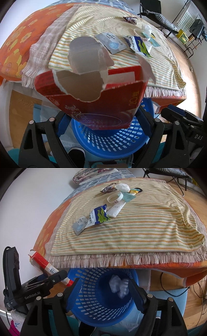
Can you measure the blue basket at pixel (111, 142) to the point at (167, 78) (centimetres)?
~31.4 cm
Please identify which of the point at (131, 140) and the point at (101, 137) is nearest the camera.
the point at (131, 140)
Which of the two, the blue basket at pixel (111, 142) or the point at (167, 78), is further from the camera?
the blue basket at pixel (111, 142)
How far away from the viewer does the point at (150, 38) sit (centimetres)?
~24.4 cm
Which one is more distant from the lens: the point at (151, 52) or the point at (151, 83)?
the point at (151, 52)
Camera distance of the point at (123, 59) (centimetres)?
~18.5 cm
